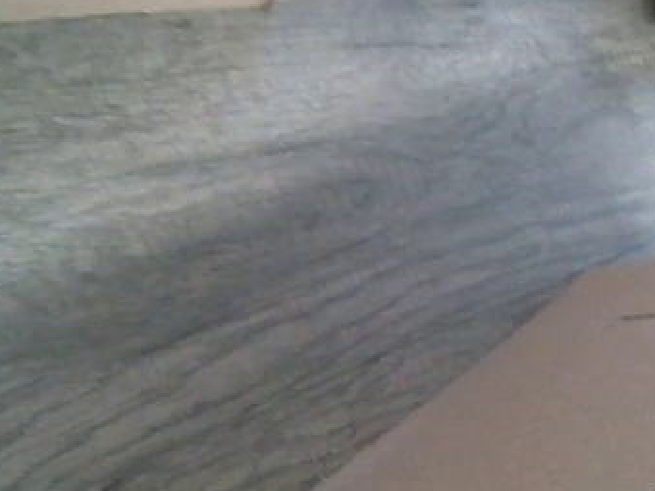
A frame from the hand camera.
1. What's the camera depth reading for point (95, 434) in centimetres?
25.9
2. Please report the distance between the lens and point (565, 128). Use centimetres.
42.0
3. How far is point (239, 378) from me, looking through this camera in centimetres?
28.9
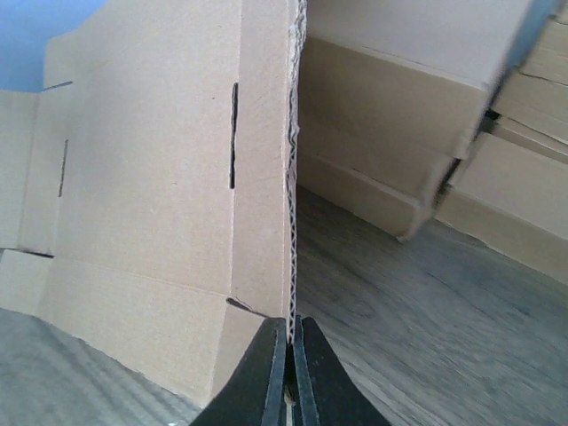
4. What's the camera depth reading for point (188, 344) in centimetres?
19.5
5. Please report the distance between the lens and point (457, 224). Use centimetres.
35.8
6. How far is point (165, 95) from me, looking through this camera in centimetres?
22.9
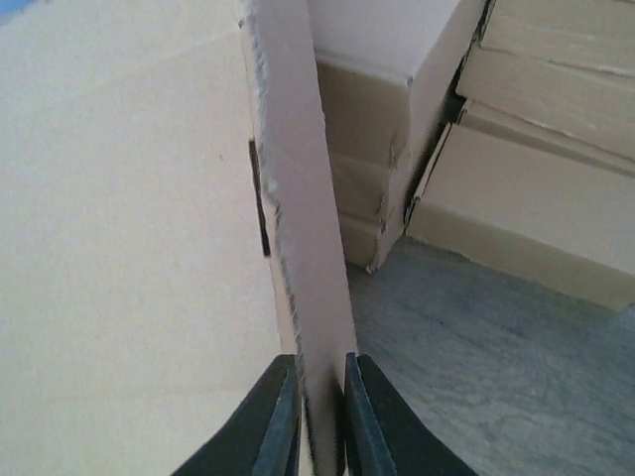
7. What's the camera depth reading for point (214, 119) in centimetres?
19.7
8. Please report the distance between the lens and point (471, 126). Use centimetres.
34.9
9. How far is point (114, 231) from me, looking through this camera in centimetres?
22.2
